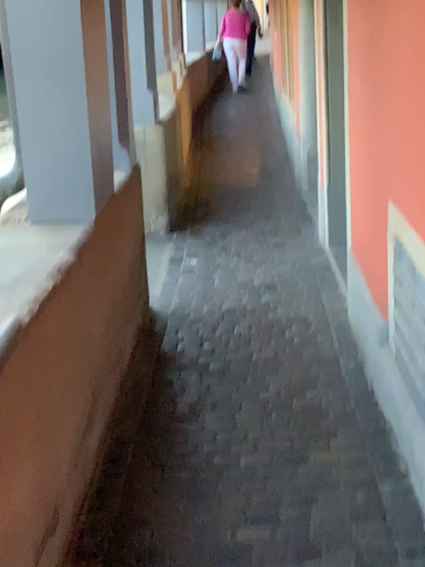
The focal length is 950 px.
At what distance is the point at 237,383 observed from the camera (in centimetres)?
366

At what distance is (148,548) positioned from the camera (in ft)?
8.45

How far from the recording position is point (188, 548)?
101 inches

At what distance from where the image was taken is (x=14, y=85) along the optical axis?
3169 millimetres

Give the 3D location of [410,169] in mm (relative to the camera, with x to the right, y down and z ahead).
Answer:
(554, -318, 2677)

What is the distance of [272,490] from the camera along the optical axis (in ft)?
9.31

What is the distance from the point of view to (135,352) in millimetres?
3970

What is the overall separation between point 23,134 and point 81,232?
0.39m

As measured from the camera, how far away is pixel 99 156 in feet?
12.3

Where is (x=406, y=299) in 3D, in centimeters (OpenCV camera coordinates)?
(57, 5, 285)

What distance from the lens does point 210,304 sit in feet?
15.0

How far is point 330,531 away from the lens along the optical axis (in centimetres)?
261

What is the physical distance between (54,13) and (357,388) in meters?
1.73

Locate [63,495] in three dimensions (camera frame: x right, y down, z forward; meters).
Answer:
(-0.41, 0.58, 2.62)
